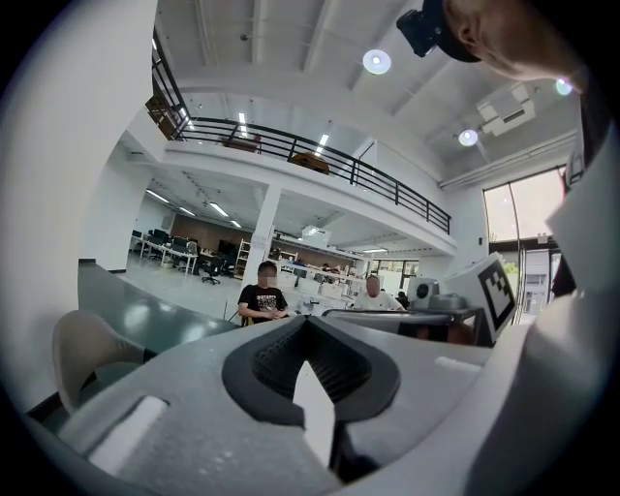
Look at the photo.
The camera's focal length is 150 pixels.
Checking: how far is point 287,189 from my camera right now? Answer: 2361 mm
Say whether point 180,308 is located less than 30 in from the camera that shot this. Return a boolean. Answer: false
